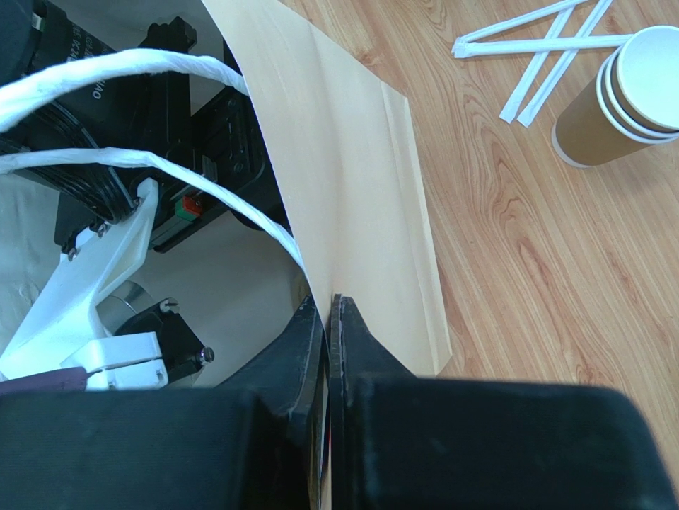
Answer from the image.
Prompt: What's the 3D distance the spot at pixel (587, 55) to the spot at pixel (624, 131)?
Response: 16.8 centimetres

Prompt: How far away from the viewer does the spot at pixel (548, 206) sit?
Response: 45.8 centimetres

Prompt: Estimate the distance from the camera to the spot at pixel (624, 131).
Response: 37.6 centimetres

Prompt: What's the camera's distance to the spot at pixel (587, 55)?
Response: 49.5 centimetres

Prompt: From the camera's point of view, is the spot at pixel (590, 54) more than 30 centimetres away?
Response: Yes

Prompt: How far would I have to move to get from the spot at pixel (200, 219) to the spot at pixel (136, 125) in a straight line?
Response: 4.0 centimetres

Prompt: Please compute the straight-line distance between the spot at pixel (590, 54) and the spot at pixel (548, 206).
Response: 18.3 centimetres

Prompt: How far into the scene is the spot at pixel (136, 125), counting from the camera?
Response: 15.8 centimetres

